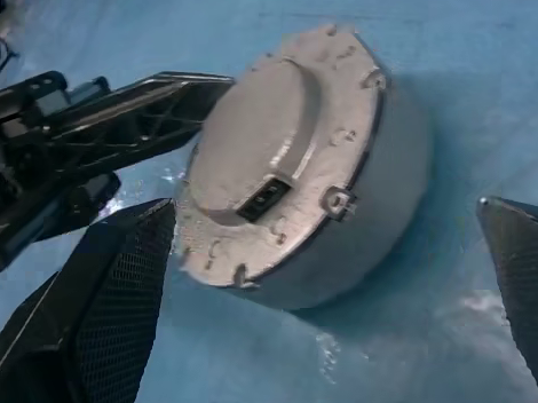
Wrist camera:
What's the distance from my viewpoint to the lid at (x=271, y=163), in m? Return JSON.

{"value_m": 0.133}

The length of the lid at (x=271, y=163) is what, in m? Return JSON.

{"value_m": 0.097}

